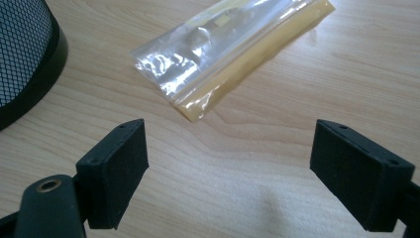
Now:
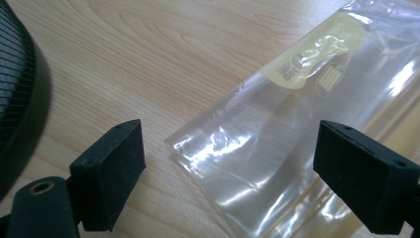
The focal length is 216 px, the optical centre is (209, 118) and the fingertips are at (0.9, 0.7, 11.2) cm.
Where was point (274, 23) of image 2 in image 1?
out of view
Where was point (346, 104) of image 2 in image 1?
[231, 31]
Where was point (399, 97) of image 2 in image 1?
[266, 26]
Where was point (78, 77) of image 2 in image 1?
[83, 40]
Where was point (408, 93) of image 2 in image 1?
[272, 23]
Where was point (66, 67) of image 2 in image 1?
[75, 36]
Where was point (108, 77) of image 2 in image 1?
[100, 38]
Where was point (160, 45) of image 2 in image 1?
[131, 19]
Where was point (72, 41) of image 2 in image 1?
[78, 22]
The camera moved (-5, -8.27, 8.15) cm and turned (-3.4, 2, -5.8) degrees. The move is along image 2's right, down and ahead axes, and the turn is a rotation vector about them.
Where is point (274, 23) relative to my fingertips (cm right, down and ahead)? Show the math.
Match in image 1: out of view, so can't triangulate
Estimated depth ≈ 16.2 cm
Right of the camera = (x − centre x) × depth ÷ focal length = (274 − 209) × 16.2 ÷ 216 = 4.9 cm
Down from the camera = (y − centre y) × depth ÷ focal length = (23 − 118) × 16.2 ÷ 216 = -7.1 cm
Offset = (right, down, depth) − fingertips = (4.9, -7.1, 16.2) − (0.9, 0.7, 11.2) = (4.0, -7.8, 5.0) cm
If I closed now, would that point be between the fingertips? no
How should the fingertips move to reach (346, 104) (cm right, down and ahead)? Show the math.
Match in image 1: (231, 31)
Lens distortion: small
Without the rotation = (231, 31) rotated by (3.4, -2, 5.8) degrees = (233, 18)
Shift in x = 233 − 346 = -113 px
Pixels from centre = 233 − 209 = 24 px
Depth = (focal length × move right − pixels from centre × move ahead) ÷ shift = (216 × (-5) − 24 × 8.15) ÷ (-113) = (-1080 − 195.6) ÷ (-113) = -1275.6 ÷ (-113) = 11.3 cm
Right of the camera = (x − centre x) × depth ÷ focal length = (346 − 209) × 11.3 ÷ 216 = 7.2 cm
Down from the camera = (y − centre y) × depth ÷ focal length = (104 − 118) × 11.3 ÷ 216 = -0.7 cm
Offset = (right, down, depth) − fingertips = (7.2, -0.7, 11.3) − (0.9, 0.7, 11.2) = (6.3, -1.4, 0.1) cm
If I closed now, would that point be between the fingertips? no
